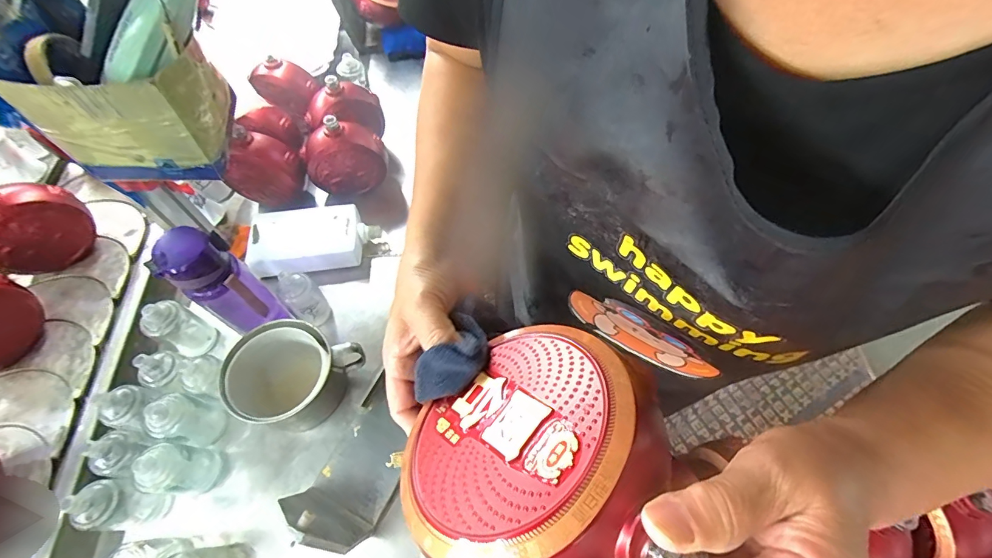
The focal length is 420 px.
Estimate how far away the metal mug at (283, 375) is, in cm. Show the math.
Endpoints: (222, 364), (363, 364)
Real span ≈ 19.9 cm
Span in the image = 363 - 222 = 141 px
Depth = focal length * real span / span in the image = 420 * 19.9 / 141 = 59.3 cm
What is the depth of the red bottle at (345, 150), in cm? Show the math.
Endpoints: (302, 157), (388, 157)
Real span ≈ 14.7 cm
Span in the image = 388 - 302 = 86 px
Depth = focal length * real span / span in the image = 420 * 14.7 / 86 = 71.8 cm
